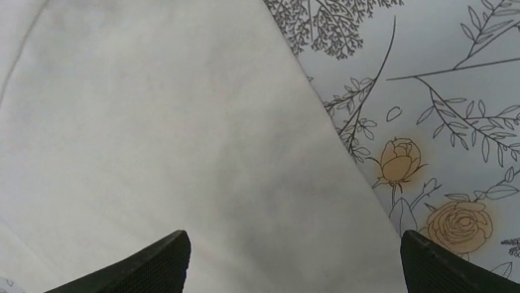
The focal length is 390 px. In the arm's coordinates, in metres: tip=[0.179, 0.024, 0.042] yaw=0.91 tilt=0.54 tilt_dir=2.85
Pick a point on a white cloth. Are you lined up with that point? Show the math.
White cloth: pixel (149, 101)
Spot straight below the gripper: (309, 207)
Offset right in the image ≈ -0.073 m
Offset up in the image ≈ 0.046 m
Image right, in the arm's axes = (cos(yaw), sin(yaw)) = (cos(0.91), sin(0.91)) = (0.614, 0.790)
Image up, in the arm's axes = (-sin(yaw), cos(yaw)) = (-0.790, 0.614)
Move = offset right * image right + offset up * image up = -0.073 * (0.614, 0.790) + 0.046 * (-0.790, 0.614) = (-0.081, -0.029) m
Target = tip + move = (0.179, 0.024) + (-0.081, -0.029) = (0.098, -0.005) m
Length of the move = sqrt((-0.081)^2 + (-0.029)^2) = 0.086 m
Lined up (within 0.02 m)? 0.086 >= 0.02, so no
